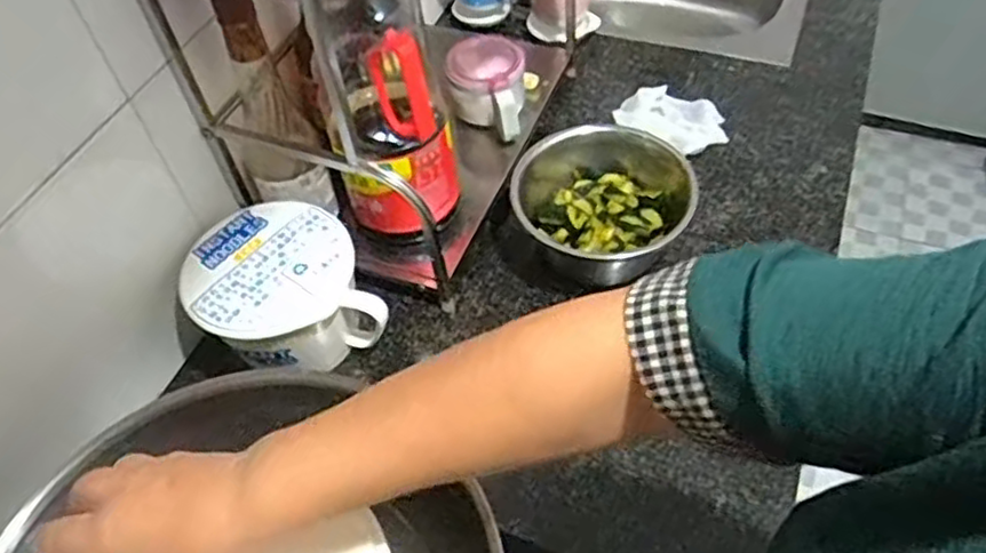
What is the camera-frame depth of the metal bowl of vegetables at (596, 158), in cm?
76.3
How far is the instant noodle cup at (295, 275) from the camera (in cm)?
70.1
